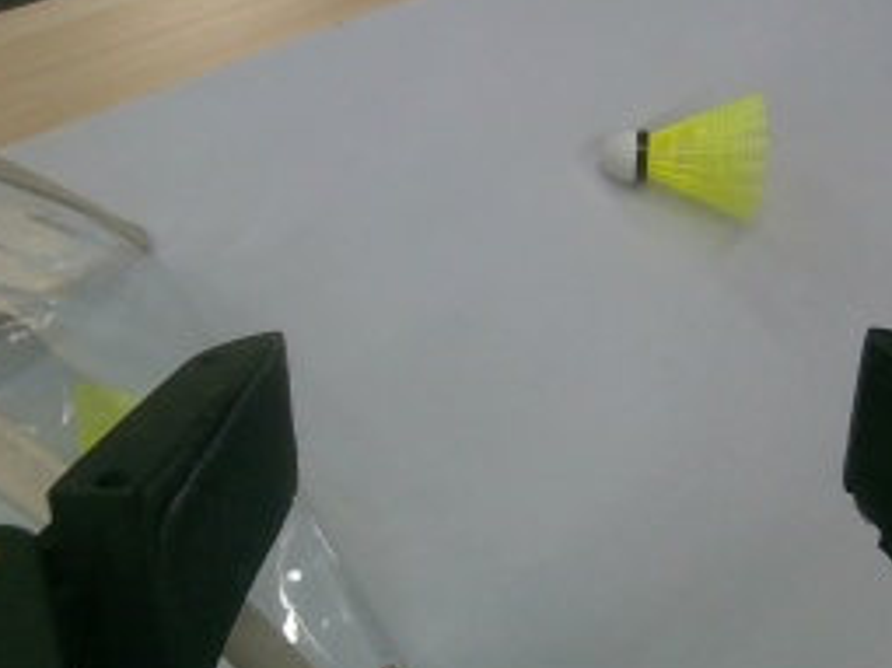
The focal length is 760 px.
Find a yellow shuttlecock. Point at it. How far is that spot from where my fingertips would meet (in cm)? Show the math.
Where the fingertips would meet: pixel (567, 372), depth ~ 11.2 cm
Yellow shuttlecock: pixel (704, 159), depth ~ 38.0 cm
Ahead = object depth - fingertip depth = 38.0 - 11.2 = 26.8 cm
Right of the fingertips ~ 9.5 cm
Down from the fingertips ~ -9.1 cm
Total distance = sqrt(ahead**2 + right**2 + down**2) = sqrt(26.8**2 + 9.5**2 + (-9.1)**2) = 29.9 cm
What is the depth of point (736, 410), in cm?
36.4
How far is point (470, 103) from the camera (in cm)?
41.0
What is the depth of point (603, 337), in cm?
36.7
